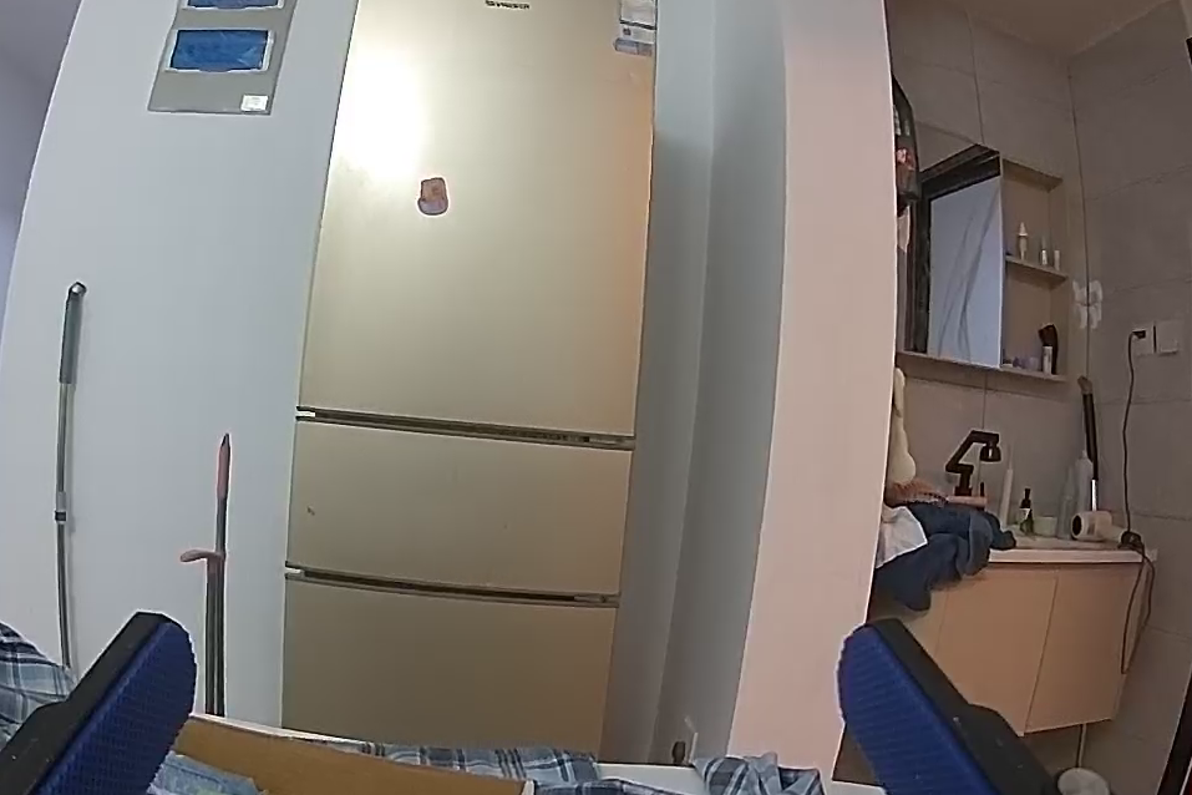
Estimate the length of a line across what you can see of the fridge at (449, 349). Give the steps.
True size ~ 51.8 cm
Edges: (305, 339), (638, 364)
Size in pixels = sqrt((638 - 305)**2 + (364 - 339)**2) = 334 px
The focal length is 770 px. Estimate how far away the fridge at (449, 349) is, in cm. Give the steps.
Distance from the camera = focal length * true size / size in pixels = 770 * 51.8 / 334 = 119.4 cm
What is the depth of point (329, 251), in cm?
116.2
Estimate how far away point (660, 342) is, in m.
1.73
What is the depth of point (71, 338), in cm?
162.1
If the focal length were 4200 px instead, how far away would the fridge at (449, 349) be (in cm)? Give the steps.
Distance from the camera = focal length * true size / size in pixels = 4200 * 51.8 / 334 = 651.4 cm
